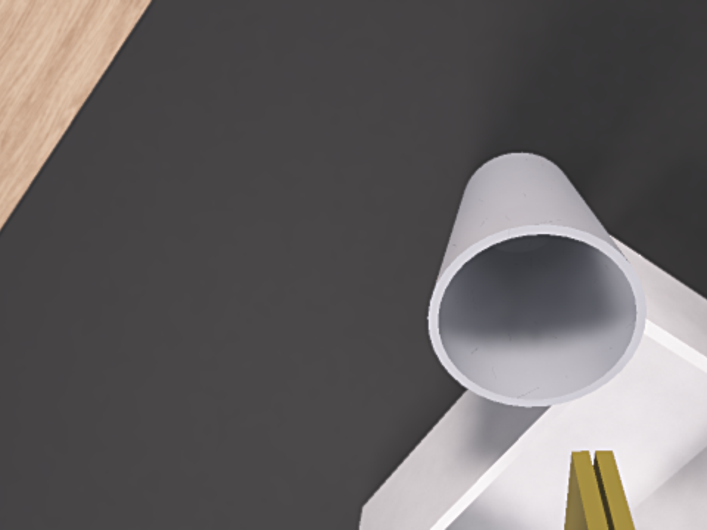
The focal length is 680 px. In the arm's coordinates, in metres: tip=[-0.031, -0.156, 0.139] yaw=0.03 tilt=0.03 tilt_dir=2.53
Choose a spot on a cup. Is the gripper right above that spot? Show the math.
Cup: pixel (532, 290)
Going straight down, the gripper lands at: (524, 177)
Gap right in the image ≈ 0.003 m
Gap up in the image ≈ -0.037 m
Image right, in the arm's axes = (cos(yaw), sin(yaw)) = (cos(0.03), sin(0.03)) = (1.000, 0.030)
Image up, in the arm's axes = (-sin(yaw), cos(yaw)) = (-0.030, 1.000)
Move = gap right × image right + gap up × image up = 0.003 × (1.000, 0.030) + (-0.037) × (-0.030, 1.000) = (0.004, -0.037) m
New position = tip + move = (-0.031, -0.156) + (0.004, -0.037) = (-0.027, -0.193) m
Length of the move = √(0.004² + (-0.037)²) = 0.037 m
Lined up (within 0.02 m)? 0.037 ≥ 0.02, so no
